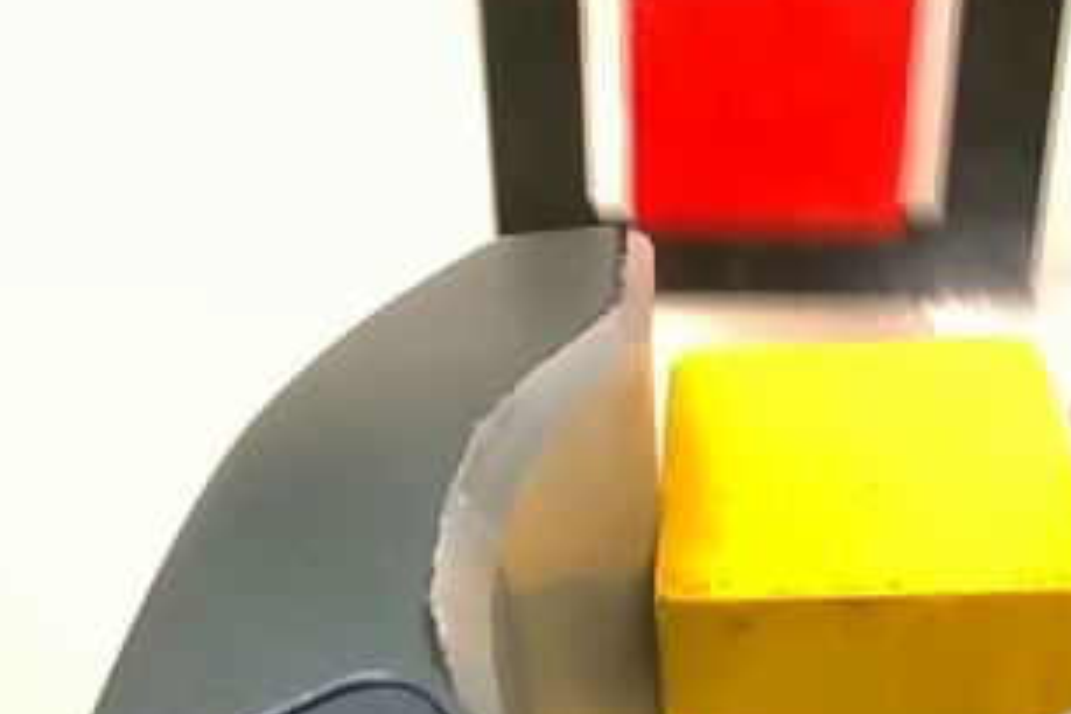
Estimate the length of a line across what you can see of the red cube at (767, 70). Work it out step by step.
Physical size ~ 4.0 cm
Opposite edges: (628, 70), (908, 70)
Size in the image = 908 - 628 = 280 px
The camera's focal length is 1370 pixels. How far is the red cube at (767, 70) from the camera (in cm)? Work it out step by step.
Depth = focal length * physical size / size in the image = 1370 * 4.0 / 280 = 19.6 cm
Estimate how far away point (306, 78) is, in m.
0.228
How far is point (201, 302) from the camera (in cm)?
25.2
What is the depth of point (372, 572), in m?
0.080
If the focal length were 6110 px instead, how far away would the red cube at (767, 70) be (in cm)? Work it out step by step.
Depth = focal length * physical size / size in the image = 6110 * 4.0 / 280 = 87.3 cm
